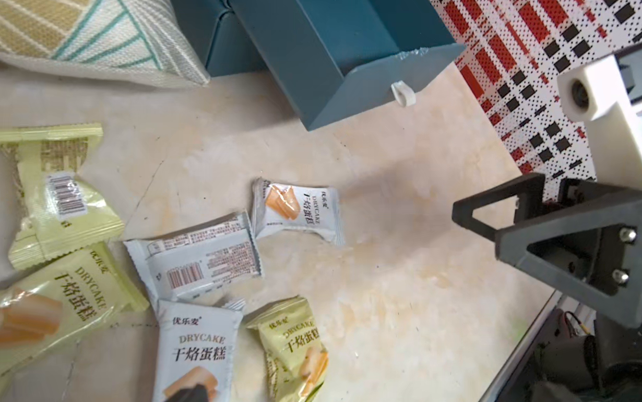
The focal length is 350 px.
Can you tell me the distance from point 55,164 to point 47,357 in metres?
0.102

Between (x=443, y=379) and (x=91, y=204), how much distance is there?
315 millimetres

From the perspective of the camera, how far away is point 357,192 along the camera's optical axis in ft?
1.246

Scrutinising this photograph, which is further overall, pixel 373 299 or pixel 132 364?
pixel 373 299

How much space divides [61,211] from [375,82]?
217mm

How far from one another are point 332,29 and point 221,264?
0.229 metres

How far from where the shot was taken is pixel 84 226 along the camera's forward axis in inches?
9.21

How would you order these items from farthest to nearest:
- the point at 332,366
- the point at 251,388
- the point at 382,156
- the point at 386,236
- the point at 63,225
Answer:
1. the point at 382,156
2. the point at 386,236
3. the point at 332,366
4. the point at 251,388
5. the point at 63,225

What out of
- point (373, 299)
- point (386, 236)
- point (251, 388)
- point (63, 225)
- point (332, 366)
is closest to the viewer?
point (63, 225)

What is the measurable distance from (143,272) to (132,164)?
0.274ft

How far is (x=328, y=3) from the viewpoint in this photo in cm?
35.7

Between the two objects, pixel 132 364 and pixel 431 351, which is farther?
pixel 431 351

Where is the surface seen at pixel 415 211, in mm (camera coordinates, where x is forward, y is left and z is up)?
(409, -115, -12)

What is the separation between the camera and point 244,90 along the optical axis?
0.366 meters

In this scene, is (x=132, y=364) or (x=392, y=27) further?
(x=392, y=27)

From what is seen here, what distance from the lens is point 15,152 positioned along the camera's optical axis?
0.246 metres

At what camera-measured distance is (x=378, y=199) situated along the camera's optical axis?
38.8 cm

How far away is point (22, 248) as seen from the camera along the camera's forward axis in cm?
22.2

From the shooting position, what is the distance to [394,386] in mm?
301

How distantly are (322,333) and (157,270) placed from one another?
0.432 ft

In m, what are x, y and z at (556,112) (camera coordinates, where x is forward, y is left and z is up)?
(0.576, -0.418, 0.147)

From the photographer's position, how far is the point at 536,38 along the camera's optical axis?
1.882 feet

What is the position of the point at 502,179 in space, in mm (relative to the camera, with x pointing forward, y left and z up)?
(539, -298, 33)
